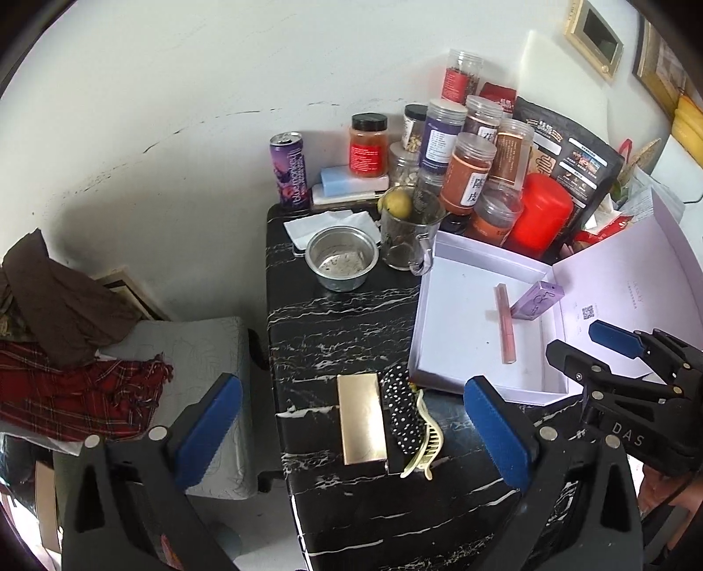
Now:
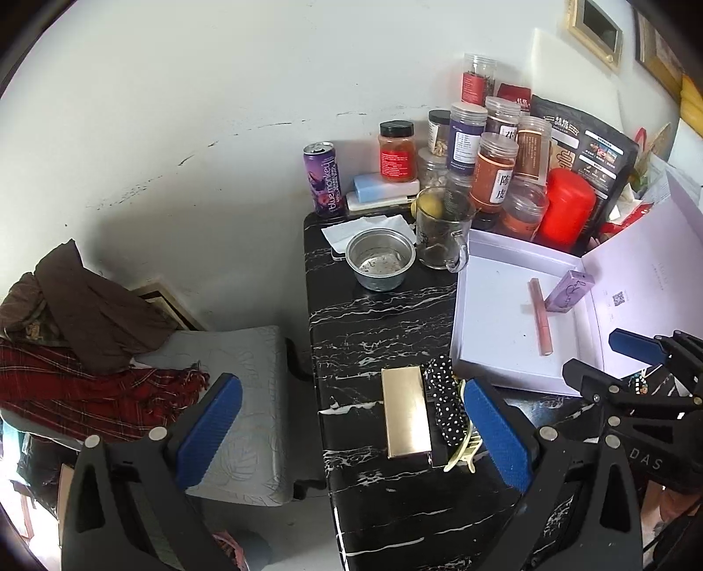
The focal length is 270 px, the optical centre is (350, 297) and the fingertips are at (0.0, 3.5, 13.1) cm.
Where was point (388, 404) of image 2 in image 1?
[344, 411]
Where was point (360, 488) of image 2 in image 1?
[318, 491]
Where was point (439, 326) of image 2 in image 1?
[399, 330]
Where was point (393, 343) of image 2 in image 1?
[352, 346]
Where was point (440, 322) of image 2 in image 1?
[400, 326]
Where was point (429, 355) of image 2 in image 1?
[387, 360]
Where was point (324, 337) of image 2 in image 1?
[281, 337]
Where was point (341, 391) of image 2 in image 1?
[298, 394]
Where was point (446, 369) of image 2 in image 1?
[402, 379]
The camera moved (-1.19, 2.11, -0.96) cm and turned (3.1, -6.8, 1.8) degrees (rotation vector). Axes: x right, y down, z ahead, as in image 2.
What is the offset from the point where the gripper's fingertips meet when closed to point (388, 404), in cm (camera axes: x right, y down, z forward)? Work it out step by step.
Match in image 1: (344, 411)
Lens distortion: small
Corrected for the turn = (344, 411) rotated by (-3.1, 6.8, -1.8) degrees = (380, 429)
Shift in y = 429 - 404 = 25 px
Pixels from centre = 429 - 297 = 132 px
Depth = (focal length × move down - pixels from centre × move ahead) / shift = (270 × 2.11 - 132 × (-0.96)) / 25 = (569.7 - (-126.72)) / 25 = 696.42 / 25 = 27.9 cm
Right of the camera ≈ 4.2 cm
Down from the camera ≈ 11.9 cm
Offset = (right, down, depth) - fingertips = (4.2, 11.9, 27.9) - (0.0, 3.5, 13.1) = (4.2, 8.4, 14.8) cm
Between the fingers? no
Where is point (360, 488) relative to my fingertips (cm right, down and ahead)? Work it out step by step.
Match in image 1: (318, 491)
Lens distortion: too large to triangulate
Depth ≈ 24.9 cm
Right of the camera ≈ 1.1 cm
Down from the camera ≈ 21.6 cm
Offset = (right, down, depth) - fingertips = (1.1, 21.6, 24.9) - (0.0, 3.5, 13.1) = (1.1, 18.1, 11.8) cm
Between the fingers? no
